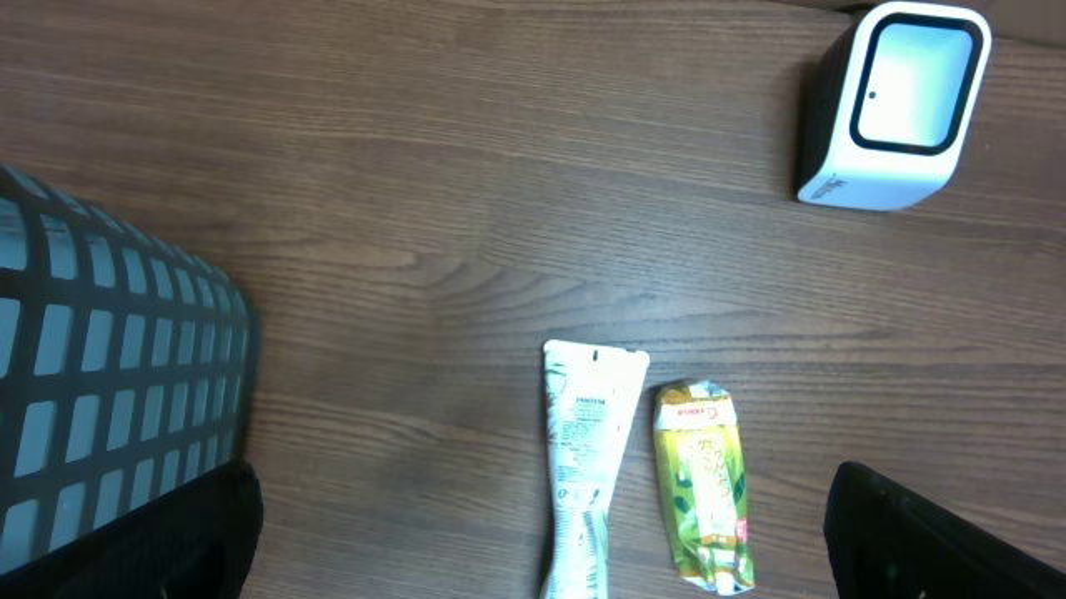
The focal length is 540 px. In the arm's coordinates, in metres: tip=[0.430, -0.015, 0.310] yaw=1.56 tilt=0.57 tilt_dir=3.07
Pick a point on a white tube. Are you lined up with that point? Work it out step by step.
White tube: at (593, 373)
Going straight down, the gripper lands at: (518, 392)
Gap right in the picture ≈ 0.054 m
Gap up in the picture ≈ 0.015 m
Picture right, in the arm's axes = (cos(yaw), sin(yaw)) = (cos(1.56), sin(1.56)) = (0.011, 1.000)
Picture up, in the arm's axes = (-sin(yaw), cos(yaw)) = (-1.000, 0.011)
Move = gap right × picture right + gap up × picture up = 0.054 × (0.011, 1.000) + 0.015 × (-1.000, 0.011) = (-0.014, 0.054) m
Target = tip + move = (0.430, -0.015) + (-0.014, 0.054) = (0.416, 0.039) m
Length of the move = √((-0.014)² + 0.054²) = 0.056 m
Lined up (within 0.02 m)? 0.056 ≥ 0.02, so no
